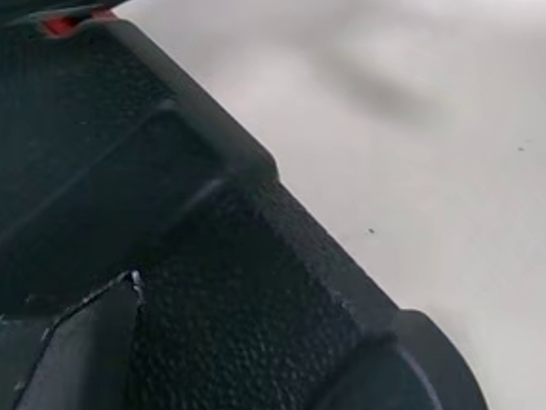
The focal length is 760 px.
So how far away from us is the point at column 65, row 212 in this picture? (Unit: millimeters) 115
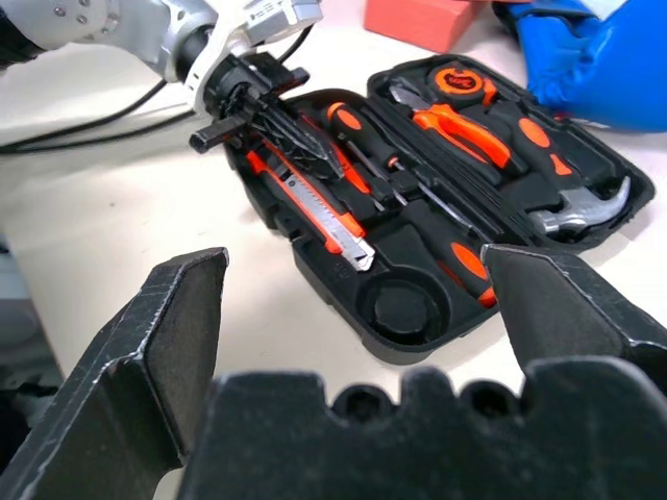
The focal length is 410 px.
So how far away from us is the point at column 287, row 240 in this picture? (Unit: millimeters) 293
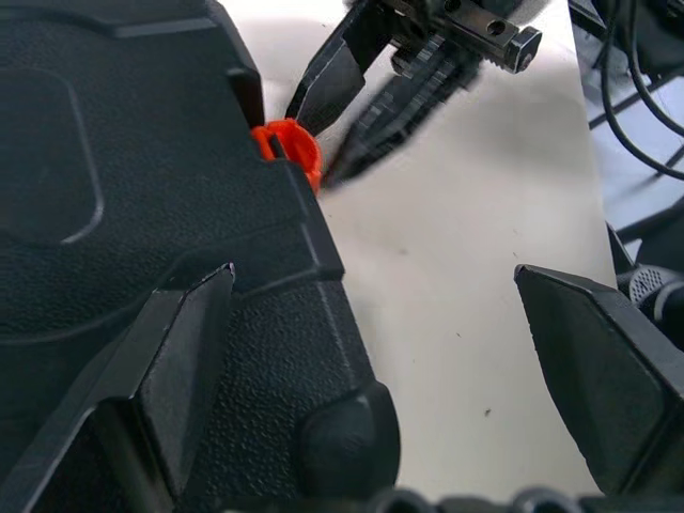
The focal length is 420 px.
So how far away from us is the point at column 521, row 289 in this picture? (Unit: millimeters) 101
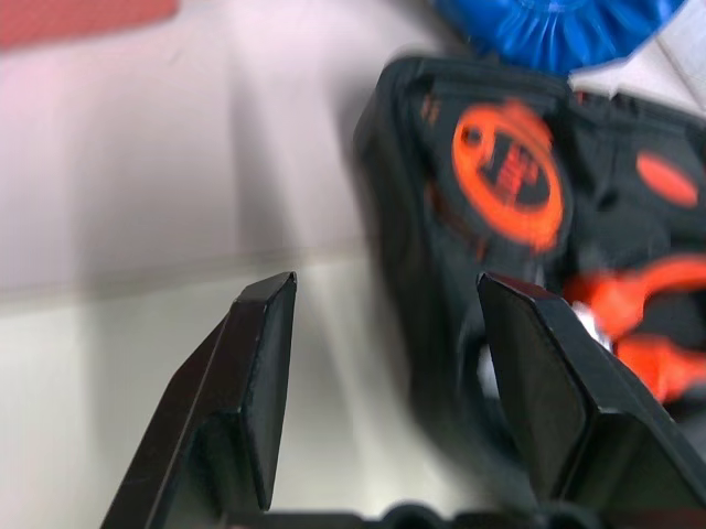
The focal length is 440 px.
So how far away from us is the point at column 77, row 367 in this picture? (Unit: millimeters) 109
